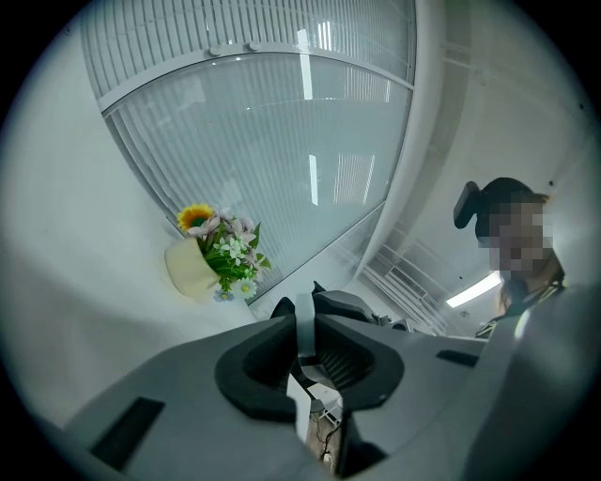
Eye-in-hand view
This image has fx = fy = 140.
> What's the depth of the spot at pixel 401,168 in this frame? Answer in a sentence.
It's roughly 45.4 in from the lens.
> which is nearer, the spot at pixel 174,228 or the thin white tape located at 304,323
Tell me briefly.
the thin white tape located at 304,323
> Is the spot at pixel 392,174 less than 26 in from the camera? Reply YES or NO.
NO
> Which is nearer in depth, the spot at pixel 296,214 or the spot at pixel 253,120? Tell me briefly.
The spot at pixel 253,120.
> the spot at pixel 266,261 further from lens than the spot at pixel 225,265
Reply YES or NO.
YES
> How far is the spot at pixel 225,265 to the thin white tape located at 304,323? Tell me briefly.
Best guess: 8.5 in.
> What's the spatial distance between the spot at pixel 266,261 and the spot at pixel 253,120? Answer in a sentence.
That's roughly 15.5 in.
